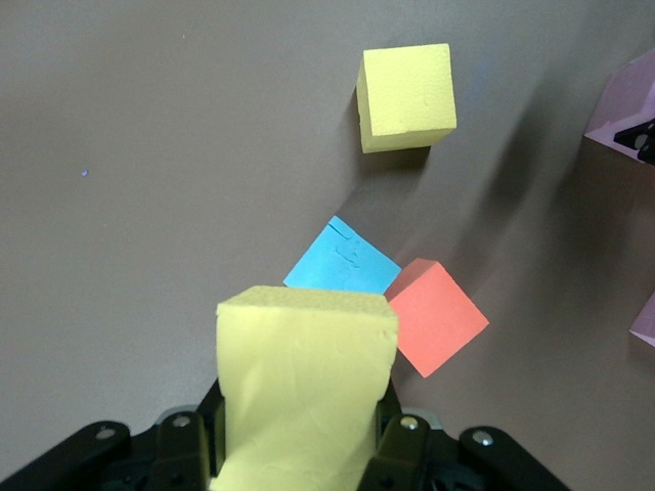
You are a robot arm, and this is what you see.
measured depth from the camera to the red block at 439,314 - 0.281 metres
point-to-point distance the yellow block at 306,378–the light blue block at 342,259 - 0.157 metres
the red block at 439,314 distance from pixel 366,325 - 0.171 metres
